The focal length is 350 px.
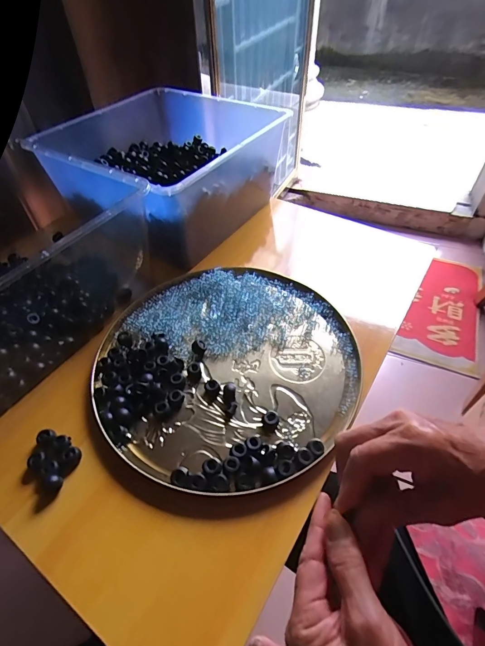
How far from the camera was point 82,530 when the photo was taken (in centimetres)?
29.8

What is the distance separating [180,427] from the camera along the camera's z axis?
356 millimetres

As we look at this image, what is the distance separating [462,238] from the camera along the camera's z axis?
1.367 meters

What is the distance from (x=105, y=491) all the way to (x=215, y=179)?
0.399 metres

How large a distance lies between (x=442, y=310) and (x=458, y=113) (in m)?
1.760

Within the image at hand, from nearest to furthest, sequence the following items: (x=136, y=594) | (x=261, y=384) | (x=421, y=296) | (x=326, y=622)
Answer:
1. (x=326, y=622)
2. (x=136, y=594)
3. (x=261, y=384)
4. (x=421, y=296)

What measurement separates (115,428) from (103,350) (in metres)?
0.109

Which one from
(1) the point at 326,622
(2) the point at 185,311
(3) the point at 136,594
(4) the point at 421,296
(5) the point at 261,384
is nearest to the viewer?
(1) the point at 326,622

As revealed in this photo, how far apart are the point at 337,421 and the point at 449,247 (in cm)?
127.9

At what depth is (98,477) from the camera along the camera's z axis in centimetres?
32.9

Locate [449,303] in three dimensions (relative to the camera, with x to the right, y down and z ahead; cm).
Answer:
(67.4, -6.3, 113.7)

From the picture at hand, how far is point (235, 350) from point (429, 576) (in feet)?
0.997

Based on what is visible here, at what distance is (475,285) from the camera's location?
1197mm

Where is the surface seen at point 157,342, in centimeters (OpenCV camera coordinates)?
(-10.1, 2.3, 41.2)

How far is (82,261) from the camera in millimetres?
516

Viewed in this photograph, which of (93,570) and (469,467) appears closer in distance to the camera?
(469,467)

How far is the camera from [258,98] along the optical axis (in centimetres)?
101.9

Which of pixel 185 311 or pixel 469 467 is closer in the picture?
pixel 469 467

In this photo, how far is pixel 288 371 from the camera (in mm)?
398

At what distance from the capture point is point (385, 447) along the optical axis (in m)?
0.233

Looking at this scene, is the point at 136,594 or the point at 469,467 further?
the point at 136,594

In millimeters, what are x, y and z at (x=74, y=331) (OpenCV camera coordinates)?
(-203, 11, 422)

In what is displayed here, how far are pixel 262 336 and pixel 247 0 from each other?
84.5 cm
